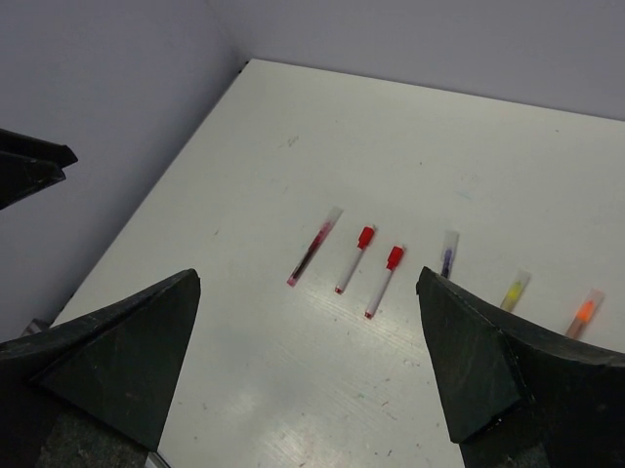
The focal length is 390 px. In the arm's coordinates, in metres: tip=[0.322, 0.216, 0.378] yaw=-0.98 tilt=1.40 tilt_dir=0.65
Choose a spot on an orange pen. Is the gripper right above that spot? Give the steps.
Orange pen: pixel (596, 296)
Where the gripper would land: (429, 392)
Gap right in the image: about 0.198 m
Gap up in the image: about 0.091 m
Image right, in the arm's axes = (cos(yaw), sin(yaw)) = (cos(-0.98), sin(-0.98)) = (0.557, -0.830)
Image up, in the arm's axes = (-sin(yaw), cos(yaw)) = (0.830, 0.557)
Move = gap right * image right + gap up * image up = 0.198 * (0.557, -0.830) + 0.091 * (0.830, 0.557) = (0.186, -0.114) m
Goal = tip + move = (0.322, 0.216) + (0.186, -0.114) = (0.508, 0.102) m
Length of the move = sqrt(0.186^2 + (-0.114)^2) = 0.218 m
Lined up (within 0.02 m)? 0.218 >= 0.02, so no
